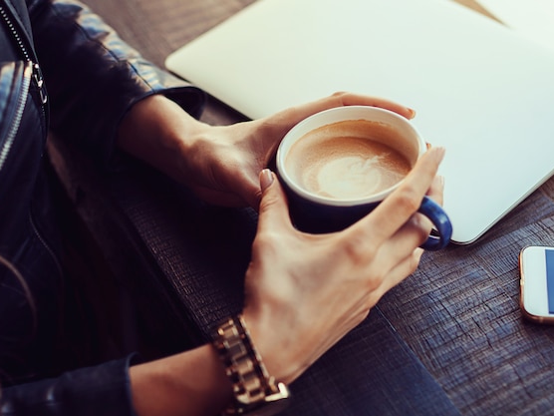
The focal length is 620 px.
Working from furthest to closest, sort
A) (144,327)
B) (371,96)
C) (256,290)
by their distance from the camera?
(144,327) → (371,96) → (256,290)

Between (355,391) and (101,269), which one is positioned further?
(101,269)

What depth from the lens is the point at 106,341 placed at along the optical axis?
3.44ft

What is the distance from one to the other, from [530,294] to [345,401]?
22 centimetres

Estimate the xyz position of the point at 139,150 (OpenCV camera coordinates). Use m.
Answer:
(-0.19, -0.08, 0.84)

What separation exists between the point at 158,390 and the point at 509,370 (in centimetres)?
34

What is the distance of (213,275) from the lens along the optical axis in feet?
2.28

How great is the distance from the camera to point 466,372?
59 centimetres

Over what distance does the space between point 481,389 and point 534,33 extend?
1.98 feet

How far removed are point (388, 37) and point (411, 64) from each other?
0.23ft

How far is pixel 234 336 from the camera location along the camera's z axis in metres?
0.56

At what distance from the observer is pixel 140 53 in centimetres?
101

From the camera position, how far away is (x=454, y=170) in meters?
0.73

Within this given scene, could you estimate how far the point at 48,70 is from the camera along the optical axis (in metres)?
0.92

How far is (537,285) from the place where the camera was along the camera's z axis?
2.06ft

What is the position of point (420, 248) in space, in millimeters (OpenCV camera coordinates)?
(149, 42, 636)

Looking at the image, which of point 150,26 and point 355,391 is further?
point 150,26

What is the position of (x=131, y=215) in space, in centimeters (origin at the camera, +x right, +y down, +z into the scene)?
(-18, 1, 78)

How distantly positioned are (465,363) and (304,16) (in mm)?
598

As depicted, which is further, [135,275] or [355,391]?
[135,275]

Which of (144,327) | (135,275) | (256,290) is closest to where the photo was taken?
(256,290)

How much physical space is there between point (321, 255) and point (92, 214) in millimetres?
480

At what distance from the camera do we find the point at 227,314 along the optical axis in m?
0.66
